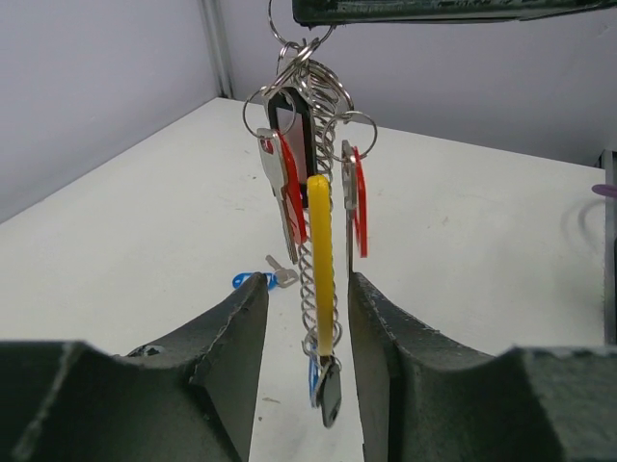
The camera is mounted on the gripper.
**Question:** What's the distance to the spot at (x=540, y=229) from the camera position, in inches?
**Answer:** 17.2 in

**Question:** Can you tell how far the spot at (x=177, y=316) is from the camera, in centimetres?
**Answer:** 37.9 cm

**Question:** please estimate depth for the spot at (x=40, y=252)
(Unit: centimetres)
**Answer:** 46.2 cm

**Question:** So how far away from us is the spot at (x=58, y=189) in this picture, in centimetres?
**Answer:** 58.7 cm

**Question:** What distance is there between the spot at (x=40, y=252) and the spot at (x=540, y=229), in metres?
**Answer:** 0.603 m

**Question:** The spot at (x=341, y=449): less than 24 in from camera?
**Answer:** yep

